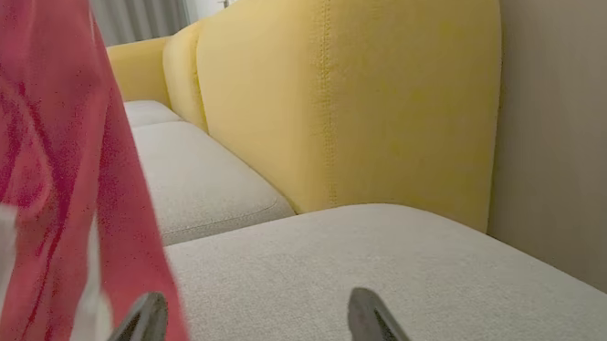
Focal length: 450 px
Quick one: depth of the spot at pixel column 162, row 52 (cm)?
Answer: 268.8 centimeters
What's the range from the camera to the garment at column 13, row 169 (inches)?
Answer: 8.0 inches
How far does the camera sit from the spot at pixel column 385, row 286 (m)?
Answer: 0.361 meters
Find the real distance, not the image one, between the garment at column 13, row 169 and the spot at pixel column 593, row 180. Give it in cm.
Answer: 68.1 centimeters
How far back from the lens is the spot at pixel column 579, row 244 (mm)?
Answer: 674 millimeters
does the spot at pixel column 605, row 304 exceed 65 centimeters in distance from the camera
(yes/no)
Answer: No
